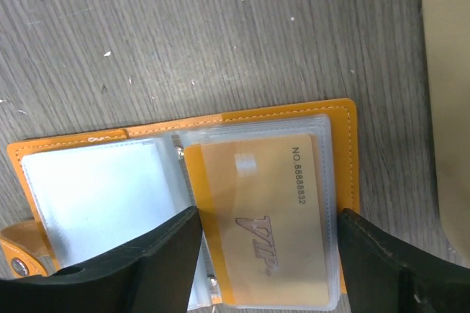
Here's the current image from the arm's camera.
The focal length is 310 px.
Q: i need the depth for the gold card @ (x=253, y=174)
Options: 12.8 cm | 5.4 cm | 8.3 cm | 3.5 cm
A: 12.8 cm
Q: The card holder @ (x=106, y=180) is how far from the camera?
Options: 13.8 cm | 9.2 cm | 6.1 cm | 20.8 cm
A: 13.8 cm
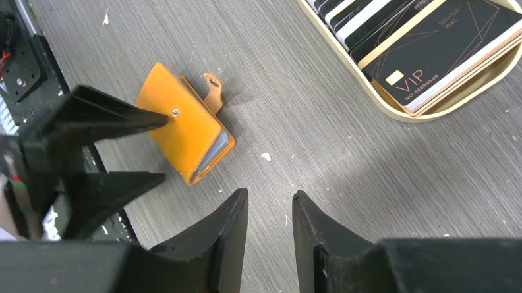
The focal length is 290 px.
Q: i need the depth for the black VIP card @ (x=466, y=23)
Options: 54.8 cm | 27.2 cm | 38.6 cm | 19.1 cm
A: 19.1 cm
Q: The card holder @ (x=194, y=141) is how far from the camera?
Options: 44.1 cm | 10.6 cm | 17.1 cm | 27.4 cm
A: 27.4 cm
